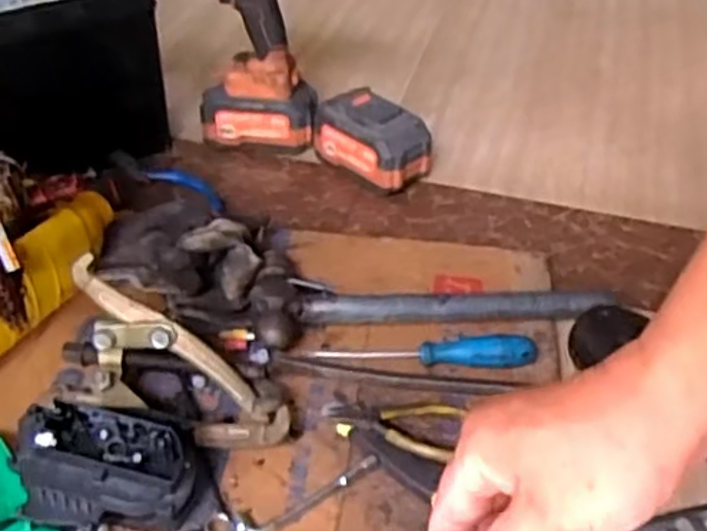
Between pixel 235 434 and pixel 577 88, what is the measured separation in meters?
0.775

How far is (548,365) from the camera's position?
0.750 metres

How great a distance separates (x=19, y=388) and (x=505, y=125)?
672mm

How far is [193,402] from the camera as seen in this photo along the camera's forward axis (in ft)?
2.277

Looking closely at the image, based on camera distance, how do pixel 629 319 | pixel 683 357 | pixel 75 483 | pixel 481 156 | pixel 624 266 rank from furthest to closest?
1. pixel 481 156
2. pixel 624 266
3. pixel 629 319
4. pixel 75 483
5. pixel 683 357

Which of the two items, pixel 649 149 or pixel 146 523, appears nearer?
pixel 146 523

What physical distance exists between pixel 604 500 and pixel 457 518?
72 millimetres

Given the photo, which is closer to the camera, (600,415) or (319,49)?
(600,415)

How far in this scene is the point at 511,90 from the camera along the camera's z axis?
46.03 inches

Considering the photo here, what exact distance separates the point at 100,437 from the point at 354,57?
0.808 metres

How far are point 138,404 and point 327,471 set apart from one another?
0.156 m

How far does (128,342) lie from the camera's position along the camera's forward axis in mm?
666

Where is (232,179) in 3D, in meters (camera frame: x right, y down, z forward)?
(-0.142, -0.100, 0.987)

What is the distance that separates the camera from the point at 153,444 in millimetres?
590

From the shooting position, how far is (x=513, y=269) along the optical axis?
0.851 m

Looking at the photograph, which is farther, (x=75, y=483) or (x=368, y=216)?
(x=368, y=216)

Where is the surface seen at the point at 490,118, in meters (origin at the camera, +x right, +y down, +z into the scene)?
(0.177, -0.191, 1.099)

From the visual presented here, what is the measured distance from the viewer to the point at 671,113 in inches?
45.55

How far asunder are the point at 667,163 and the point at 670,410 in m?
0.808

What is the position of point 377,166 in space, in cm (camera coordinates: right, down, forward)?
(2.6, -11.0, 94.6)

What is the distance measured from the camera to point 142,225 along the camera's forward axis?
33.30 inches

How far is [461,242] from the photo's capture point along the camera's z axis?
35.03 inches

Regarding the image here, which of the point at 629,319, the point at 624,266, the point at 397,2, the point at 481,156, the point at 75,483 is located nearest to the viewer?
the point at 75,483
